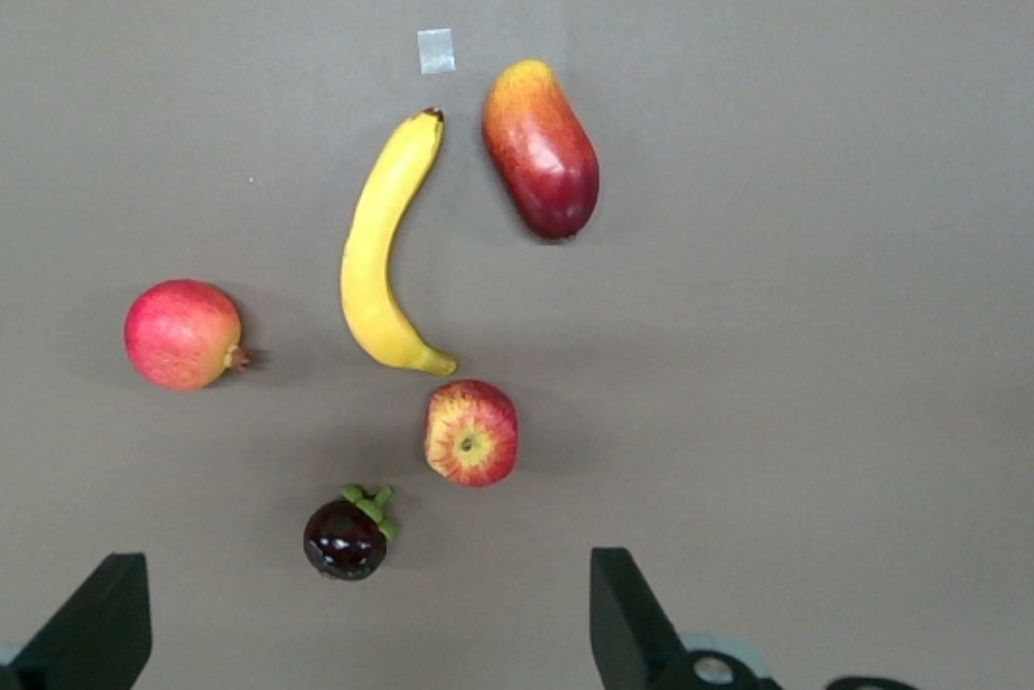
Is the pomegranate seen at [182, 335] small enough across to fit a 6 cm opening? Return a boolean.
false
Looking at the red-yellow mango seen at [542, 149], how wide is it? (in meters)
About 0.06 m.
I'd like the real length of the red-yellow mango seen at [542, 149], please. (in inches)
I make the red-yellow mango seen at [542, 149] about 5 in.
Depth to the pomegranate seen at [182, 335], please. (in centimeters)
49 cm from the camera.
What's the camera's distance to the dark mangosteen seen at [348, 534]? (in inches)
It's roughly 21 in from the lens.
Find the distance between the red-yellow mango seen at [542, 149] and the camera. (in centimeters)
The red-yellow mango seen at [542, 149] sits about 48 cm away.
